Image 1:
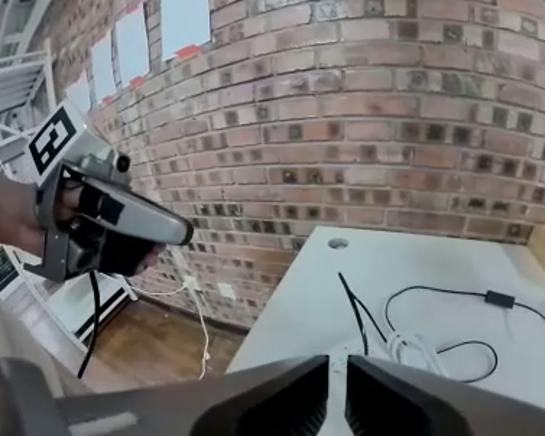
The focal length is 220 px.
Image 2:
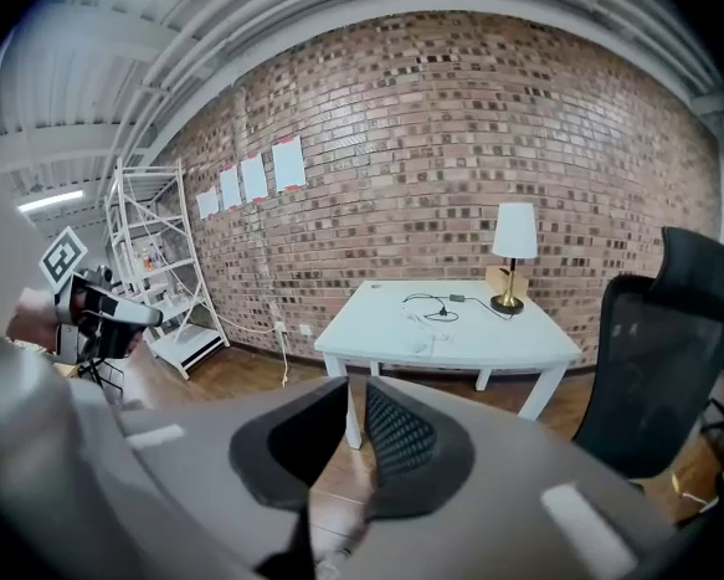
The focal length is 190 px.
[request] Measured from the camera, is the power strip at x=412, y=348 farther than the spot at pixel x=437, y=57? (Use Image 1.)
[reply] No
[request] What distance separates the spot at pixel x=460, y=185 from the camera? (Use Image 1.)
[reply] Judging by eye, the spot at pixel x=460, y=185 is 42.8cm from the camera.
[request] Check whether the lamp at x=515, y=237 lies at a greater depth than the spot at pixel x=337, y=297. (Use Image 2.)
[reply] No
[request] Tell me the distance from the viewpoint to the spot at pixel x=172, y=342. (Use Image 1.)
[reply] The depth at the spot at pixel x=172, y=342 is 129.5cm.
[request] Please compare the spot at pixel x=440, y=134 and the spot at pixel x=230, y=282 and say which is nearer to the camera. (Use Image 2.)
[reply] Checking the spot at pixel x=440, y=134 against the spot at pixel x=230, y=282, the one with less depth is the spot at pixel x=440, y=134.
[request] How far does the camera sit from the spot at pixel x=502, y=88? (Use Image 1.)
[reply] The distance between the lens and the spot at pixel x=502, y=88 is 29.2cm.
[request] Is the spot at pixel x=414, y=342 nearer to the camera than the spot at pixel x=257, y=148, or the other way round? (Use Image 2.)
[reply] Of the spot at pixel x=414, y=342 and the spot at pixel x=257, y=148, the one nearer the lens is the spot at pixel x=414, y=342.
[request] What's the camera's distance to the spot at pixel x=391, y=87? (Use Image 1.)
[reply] From the lens, the spot at pixel x=391, y=87 is about 43.2cm away.
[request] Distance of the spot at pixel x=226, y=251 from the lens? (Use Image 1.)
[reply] The picture puts the spot at pixel x=226, y=251 at a depth of 94.2cm.
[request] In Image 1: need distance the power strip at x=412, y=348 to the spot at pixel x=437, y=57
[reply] The distance of the power strip at x=412, y=348 from the spot at pixel x=437, y=57 is about 60.1cm.
